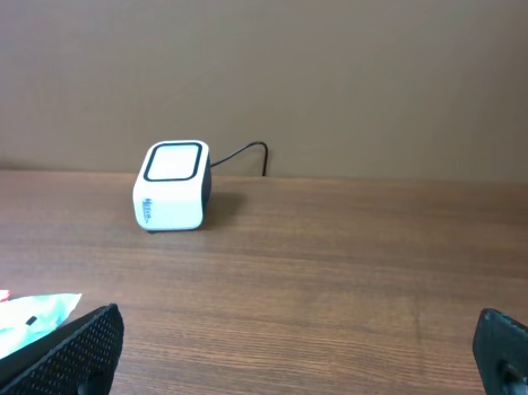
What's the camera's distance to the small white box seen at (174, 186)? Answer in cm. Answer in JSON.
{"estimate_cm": 47.1}
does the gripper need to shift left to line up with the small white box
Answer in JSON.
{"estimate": true}
